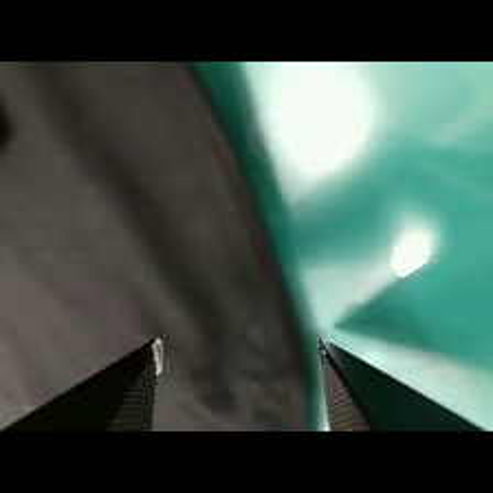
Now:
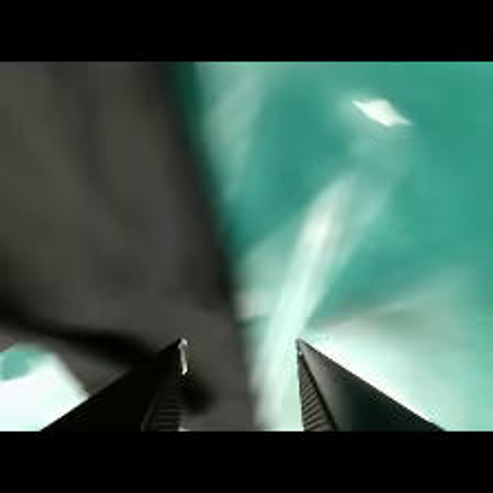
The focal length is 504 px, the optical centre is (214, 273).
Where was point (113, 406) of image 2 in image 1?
on the gripper
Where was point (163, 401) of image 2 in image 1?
on the gripper
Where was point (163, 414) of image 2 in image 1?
on the gripper
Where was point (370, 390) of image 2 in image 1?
on the gripper
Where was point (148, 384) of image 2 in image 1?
on the gripper
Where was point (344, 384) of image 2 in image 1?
on the gripper
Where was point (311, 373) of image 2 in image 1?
on the gripper
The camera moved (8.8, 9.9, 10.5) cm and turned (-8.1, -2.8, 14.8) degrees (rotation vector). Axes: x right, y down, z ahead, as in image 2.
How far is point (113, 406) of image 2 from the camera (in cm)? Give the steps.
In image 1: it moves with the camera, so can't triangulate
Depth by eye ≈ 14.0 cm
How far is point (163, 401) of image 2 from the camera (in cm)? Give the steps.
In image 1: it moves with the camera, so can't triangulate
Depth by eye ≈ 16.4 cm
